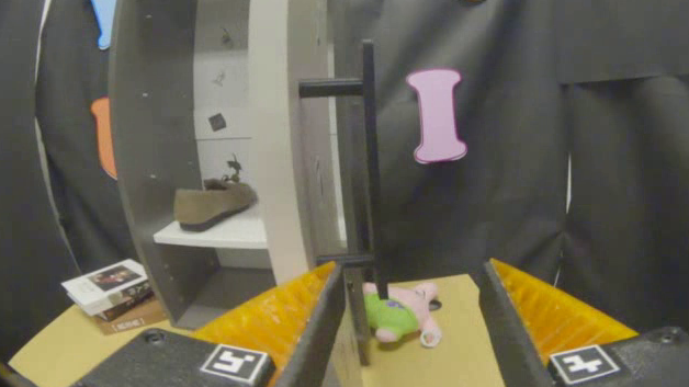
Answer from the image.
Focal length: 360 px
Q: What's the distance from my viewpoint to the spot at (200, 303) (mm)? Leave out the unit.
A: 685
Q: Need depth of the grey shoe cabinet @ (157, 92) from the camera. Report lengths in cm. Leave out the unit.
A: 60.9
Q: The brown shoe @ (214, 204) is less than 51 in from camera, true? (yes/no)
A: yes
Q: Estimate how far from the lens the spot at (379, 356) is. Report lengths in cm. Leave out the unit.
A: 65.7
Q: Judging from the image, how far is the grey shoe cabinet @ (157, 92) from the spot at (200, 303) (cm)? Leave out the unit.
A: 48.5
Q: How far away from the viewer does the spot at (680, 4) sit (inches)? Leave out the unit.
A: 15.8
